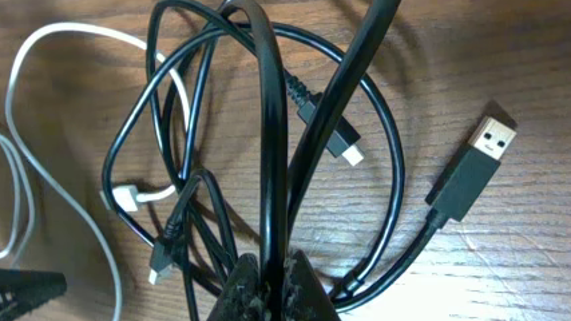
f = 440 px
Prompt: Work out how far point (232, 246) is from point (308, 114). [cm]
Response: 7.3cm

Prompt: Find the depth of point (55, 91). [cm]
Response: 26.6cm

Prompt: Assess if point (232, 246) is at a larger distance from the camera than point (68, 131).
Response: no

